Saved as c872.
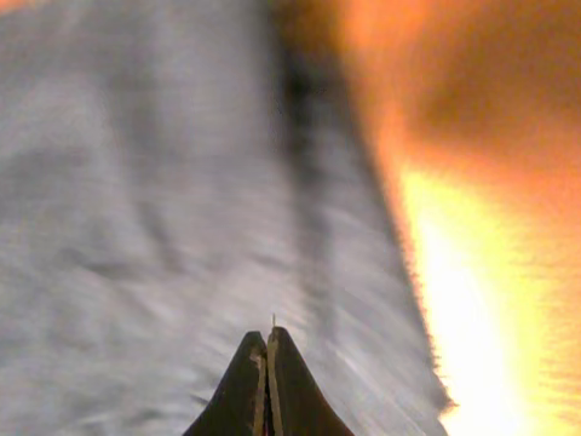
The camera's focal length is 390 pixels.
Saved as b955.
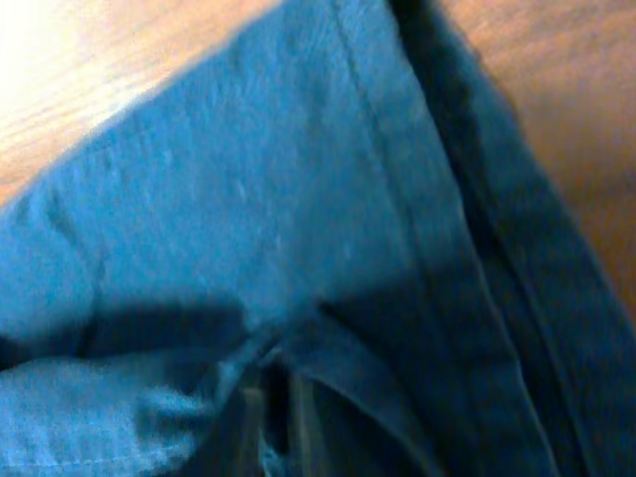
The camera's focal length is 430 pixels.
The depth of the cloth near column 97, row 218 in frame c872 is 20.3 cm.
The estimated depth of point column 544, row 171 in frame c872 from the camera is 13.5 cm.
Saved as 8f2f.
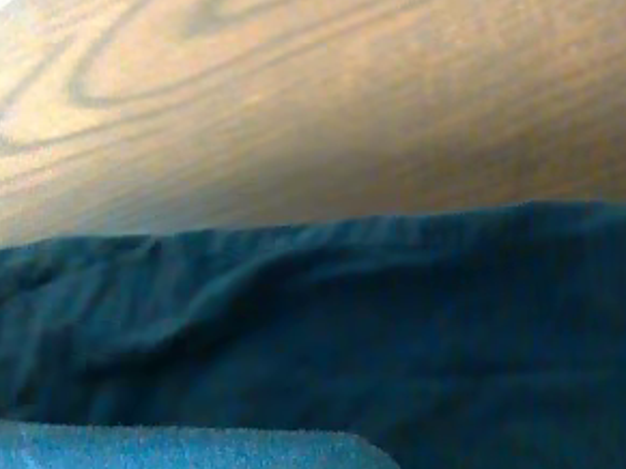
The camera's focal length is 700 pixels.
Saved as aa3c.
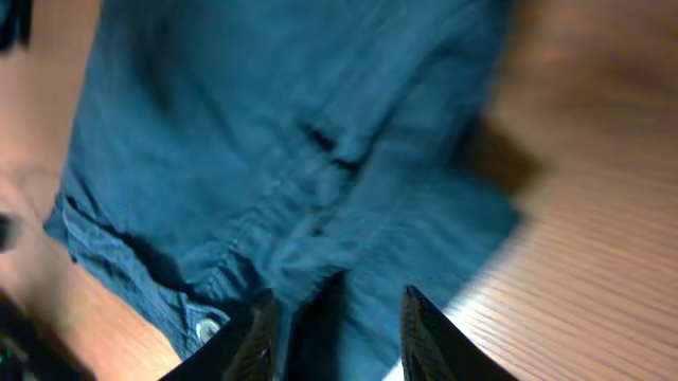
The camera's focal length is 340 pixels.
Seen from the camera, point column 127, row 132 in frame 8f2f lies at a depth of 41.5 cm.
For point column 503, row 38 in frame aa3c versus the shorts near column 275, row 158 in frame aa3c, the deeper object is the shorts near column 275, row 158 in frame aa3c.
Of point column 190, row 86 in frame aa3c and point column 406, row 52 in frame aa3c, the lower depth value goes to point column 406, row 52 in frame aa3c.
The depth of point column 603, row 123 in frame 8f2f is 25.2 cm.
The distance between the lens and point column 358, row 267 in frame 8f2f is 28.7 cm.
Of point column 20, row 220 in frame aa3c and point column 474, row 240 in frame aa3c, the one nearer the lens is point column 474, row 240 in frame aa3c.
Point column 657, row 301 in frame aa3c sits 14.1 cm from the camera.
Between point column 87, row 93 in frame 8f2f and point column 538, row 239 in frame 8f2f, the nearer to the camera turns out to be point column 538, row 239 in frame 8f2f.
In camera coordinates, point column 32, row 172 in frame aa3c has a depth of 33.6 cm.
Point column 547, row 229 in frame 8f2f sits 24.9 cm from the camera.
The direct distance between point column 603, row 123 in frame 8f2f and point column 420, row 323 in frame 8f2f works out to 10.1 cm.
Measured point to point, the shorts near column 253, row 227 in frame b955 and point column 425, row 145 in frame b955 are 4.7 cm apart.
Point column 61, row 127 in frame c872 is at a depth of 19.8 cm.
